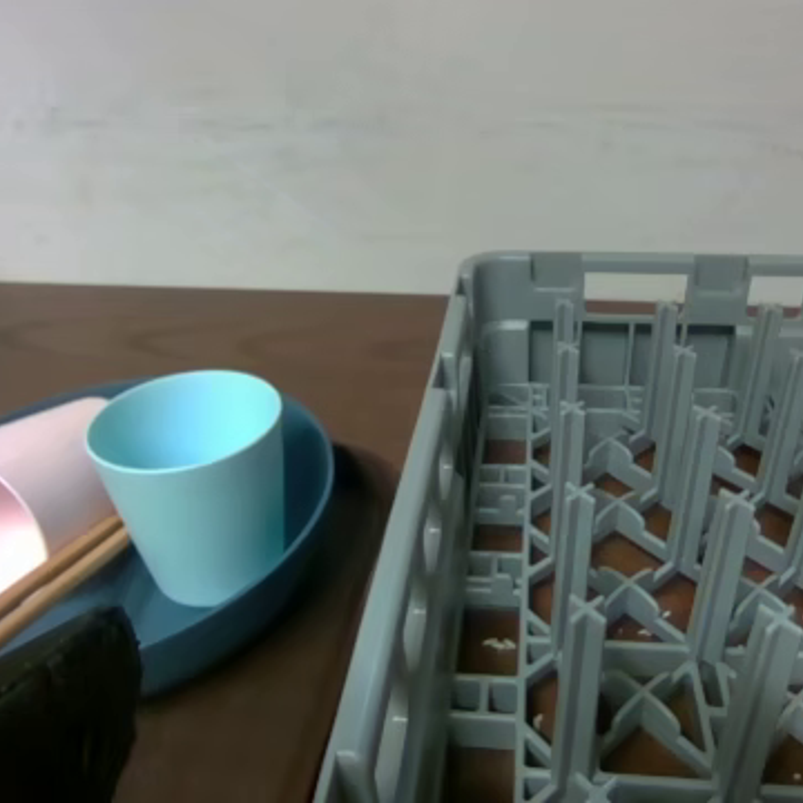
The gripper needs to line up with the light blue cup; what side-to-side move does that take? (in cm) Leave out the unit. Use signs: + is right.
-12.8
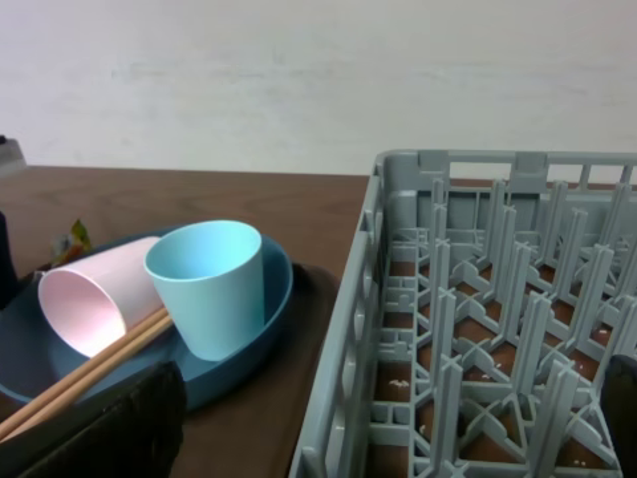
The gripper needs to line up with the light blue cup near (203, 260); what side-to-side move does that take? (in cm) Leave out the unit. Count right as positive.
-13.2
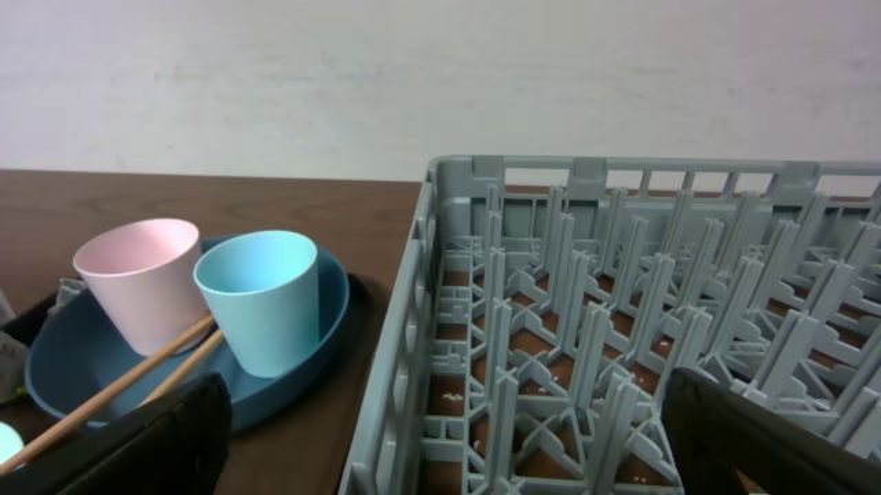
The gripper needs to line up with the grey rack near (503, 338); what side-to-side move does that take? (in cm) Leave out the unit. Count right as positive.
+3.7
